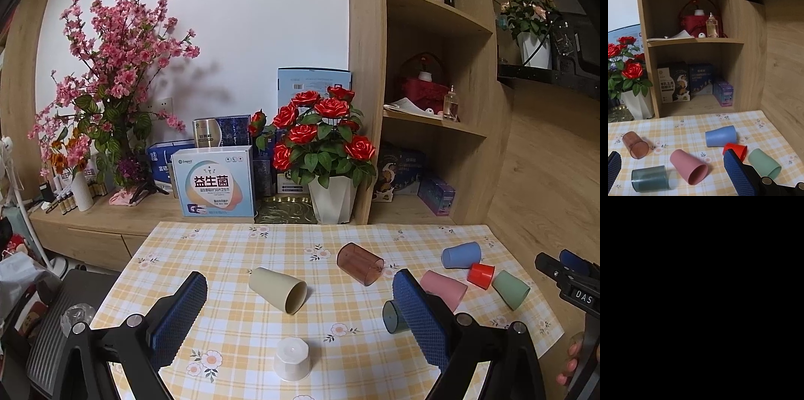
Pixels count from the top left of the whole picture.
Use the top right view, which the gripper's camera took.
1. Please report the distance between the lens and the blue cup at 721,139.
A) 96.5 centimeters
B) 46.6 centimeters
B) 46.6 centimeters
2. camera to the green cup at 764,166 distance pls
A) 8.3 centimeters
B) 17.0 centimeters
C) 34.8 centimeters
C) 34.8 centimeters
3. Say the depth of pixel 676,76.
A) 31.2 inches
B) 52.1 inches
A) 31.2 inches
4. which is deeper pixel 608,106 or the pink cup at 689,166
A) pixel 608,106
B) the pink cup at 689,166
A) pixel 608,106
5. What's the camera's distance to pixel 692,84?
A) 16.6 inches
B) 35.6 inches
B) 35.6 inches
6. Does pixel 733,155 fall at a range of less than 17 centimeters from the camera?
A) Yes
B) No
A) Yes
